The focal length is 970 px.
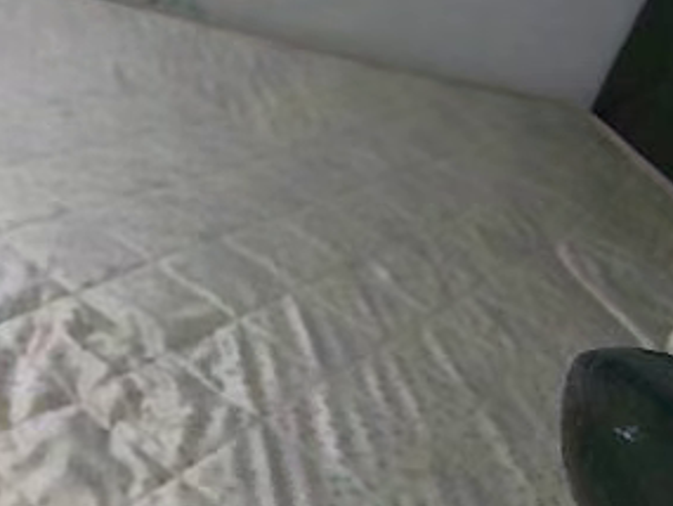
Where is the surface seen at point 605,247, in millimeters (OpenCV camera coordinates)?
(323, -5, 1230)

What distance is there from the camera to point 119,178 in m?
0.951

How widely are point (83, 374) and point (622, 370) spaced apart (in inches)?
24.44

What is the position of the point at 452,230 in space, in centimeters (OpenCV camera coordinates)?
(12.7, -2.4, 111.5)

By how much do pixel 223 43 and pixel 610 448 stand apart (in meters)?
1.370

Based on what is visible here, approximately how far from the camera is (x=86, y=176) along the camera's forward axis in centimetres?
93.3

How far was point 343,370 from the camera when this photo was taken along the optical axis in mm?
797

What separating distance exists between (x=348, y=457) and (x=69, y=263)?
0.287 m

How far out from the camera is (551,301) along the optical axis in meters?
1.045

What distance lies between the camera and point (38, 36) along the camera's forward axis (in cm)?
120.7

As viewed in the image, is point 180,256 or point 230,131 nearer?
point 180,256

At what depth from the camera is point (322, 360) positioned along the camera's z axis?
2.613 feet

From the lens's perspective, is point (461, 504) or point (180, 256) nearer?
point (461, 504)

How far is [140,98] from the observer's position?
44.97 inches

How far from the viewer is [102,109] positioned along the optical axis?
3.540ft

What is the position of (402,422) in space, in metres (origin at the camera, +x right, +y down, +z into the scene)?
(0.050, 0.134, 0.764)

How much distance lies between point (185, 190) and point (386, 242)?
0.715 ft

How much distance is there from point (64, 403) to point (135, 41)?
77.3 centimetres

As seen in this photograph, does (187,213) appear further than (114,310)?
Yes

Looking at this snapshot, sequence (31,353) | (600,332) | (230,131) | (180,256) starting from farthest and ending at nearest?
(230,131), (600,332), (180,256), (31,353)

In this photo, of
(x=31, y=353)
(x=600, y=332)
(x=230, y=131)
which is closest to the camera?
(x=31, y=353)

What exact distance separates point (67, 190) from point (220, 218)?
153 mm

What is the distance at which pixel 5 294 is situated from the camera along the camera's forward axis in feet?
2.374
